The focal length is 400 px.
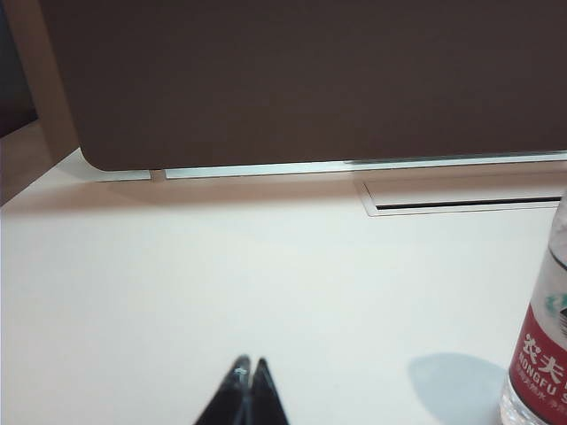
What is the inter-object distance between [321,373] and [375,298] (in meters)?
0.096

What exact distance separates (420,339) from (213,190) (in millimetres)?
374

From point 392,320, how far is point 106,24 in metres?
0.480

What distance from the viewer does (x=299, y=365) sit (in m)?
0.300

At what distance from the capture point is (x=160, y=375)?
296 millimetres

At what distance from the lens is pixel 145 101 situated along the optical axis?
55.5cm

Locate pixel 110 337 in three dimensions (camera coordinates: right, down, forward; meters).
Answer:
(-0.149, 0.103, 0.334)

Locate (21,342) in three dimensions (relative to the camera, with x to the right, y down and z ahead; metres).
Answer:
(-0.222, 0.106, 0.333)

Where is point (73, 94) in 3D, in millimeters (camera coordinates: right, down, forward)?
(-295, -162, 548)

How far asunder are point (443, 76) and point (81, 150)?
52.5cm

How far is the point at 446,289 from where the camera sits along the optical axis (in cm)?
36.9

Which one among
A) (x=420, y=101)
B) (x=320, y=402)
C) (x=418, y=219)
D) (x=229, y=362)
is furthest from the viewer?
(x=420, y=101)

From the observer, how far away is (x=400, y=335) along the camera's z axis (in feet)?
1.056

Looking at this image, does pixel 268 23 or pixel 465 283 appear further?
pixel 268 23

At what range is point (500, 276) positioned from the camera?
38.3 centimetres

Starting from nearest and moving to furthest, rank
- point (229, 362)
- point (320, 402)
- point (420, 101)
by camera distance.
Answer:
point (320, 402)
point (229, 362)
point (420, 101)

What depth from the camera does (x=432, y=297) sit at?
1.185 feet

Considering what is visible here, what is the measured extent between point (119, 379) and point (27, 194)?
440mm

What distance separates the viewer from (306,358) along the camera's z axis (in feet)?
1.003

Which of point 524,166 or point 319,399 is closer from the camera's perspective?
point 319,399

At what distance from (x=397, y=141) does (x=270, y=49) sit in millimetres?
226

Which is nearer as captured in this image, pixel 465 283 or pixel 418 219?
pixel 465 283

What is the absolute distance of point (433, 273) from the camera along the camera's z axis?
1.287 ft
